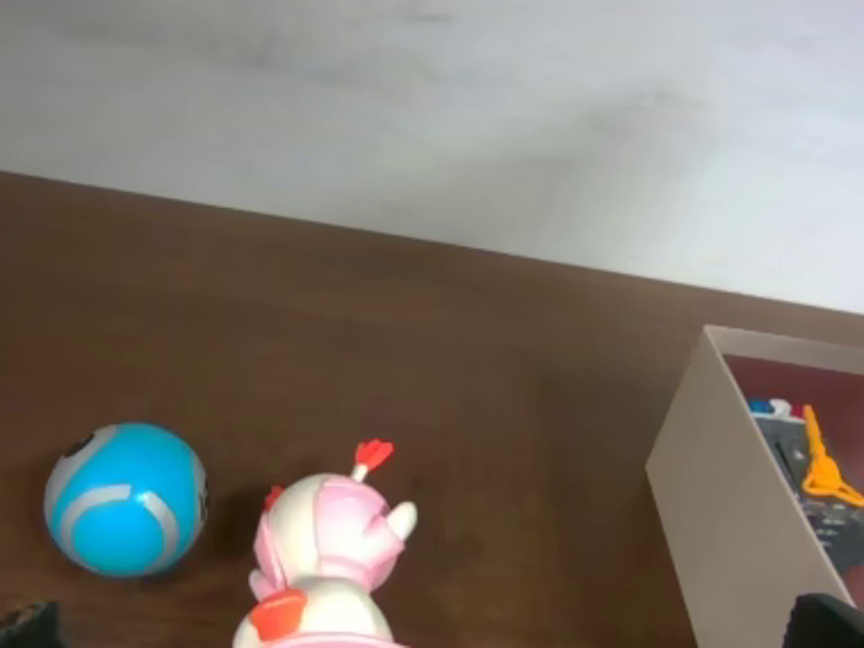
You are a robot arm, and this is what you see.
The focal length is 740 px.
- Is the blue ball at (128, 480) over 1 inch across? Yes or no?
- Yes
- answer left or right: which way must the blue ball at (128, 480) move to be horizontally centred in the image?
- Right
